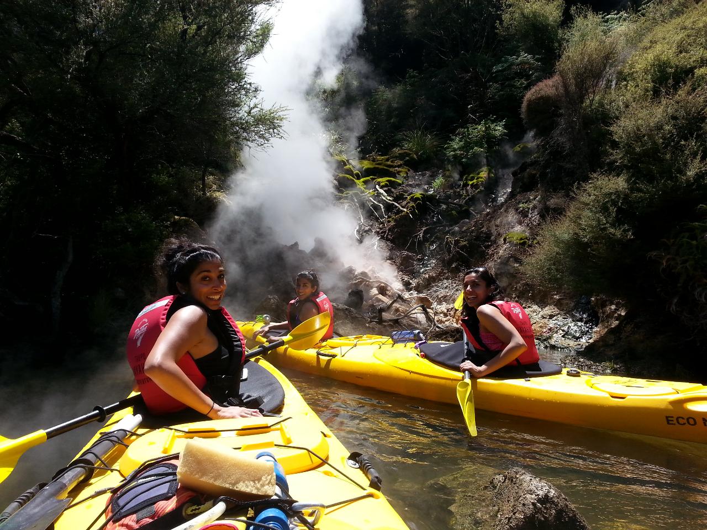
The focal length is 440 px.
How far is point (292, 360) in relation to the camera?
237 inches

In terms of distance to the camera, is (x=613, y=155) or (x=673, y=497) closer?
(x=673, y=497)

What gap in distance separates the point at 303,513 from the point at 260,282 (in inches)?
326

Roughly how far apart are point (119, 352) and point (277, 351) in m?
2.68

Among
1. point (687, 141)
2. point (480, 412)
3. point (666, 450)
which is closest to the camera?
point (666, 450)

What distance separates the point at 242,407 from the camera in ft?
7.44

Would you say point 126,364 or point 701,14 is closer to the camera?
point 126,364

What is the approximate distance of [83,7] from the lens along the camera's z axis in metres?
7.33

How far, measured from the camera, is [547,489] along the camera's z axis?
6.99ft

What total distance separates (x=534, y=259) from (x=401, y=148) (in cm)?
972

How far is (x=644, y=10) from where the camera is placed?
11.4 metres

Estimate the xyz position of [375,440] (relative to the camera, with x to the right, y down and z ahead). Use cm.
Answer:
(19, 147, 372)

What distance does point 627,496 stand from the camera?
8.77ft

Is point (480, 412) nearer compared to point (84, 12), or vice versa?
point (480, 412)

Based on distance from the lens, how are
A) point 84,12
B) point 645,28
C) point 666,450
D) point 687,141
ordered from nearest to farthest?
1. point 666,450
2. point 687,141
3. point 84,12
4. point 645,28

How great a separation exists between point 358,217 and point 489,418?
10.2 m

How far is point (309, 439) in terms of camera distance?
6.83 feet

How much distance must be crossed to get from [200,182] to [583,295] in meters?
8.77

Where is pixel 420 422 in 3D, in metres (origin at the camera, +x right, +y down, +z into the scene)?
(0.62, 1.46, 4.11)

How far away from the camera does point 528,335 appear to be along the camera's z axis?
4.02m

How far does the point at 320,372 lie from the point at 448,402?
6.16ft

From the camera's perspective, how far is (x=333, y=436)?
245cm

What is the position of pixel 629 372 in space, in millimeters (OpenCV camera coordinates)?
(3612, 1411, 5797)
